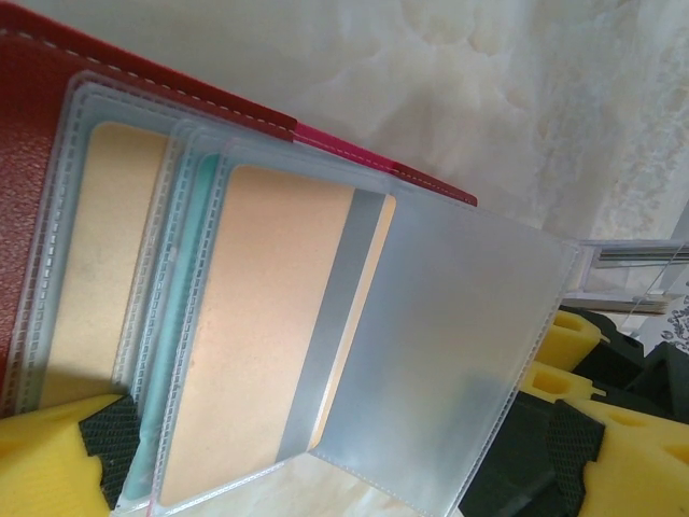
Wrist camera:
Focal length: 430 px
The gold card @ column 258, row 334 is positioned to the gripper's left.
Distance from the claw tips to the teal card @ column 172, row 355 is estimated at 3.9cm.
The axial distance from the jaws to the gold card @ column 258, row 334 is 1.8cm.
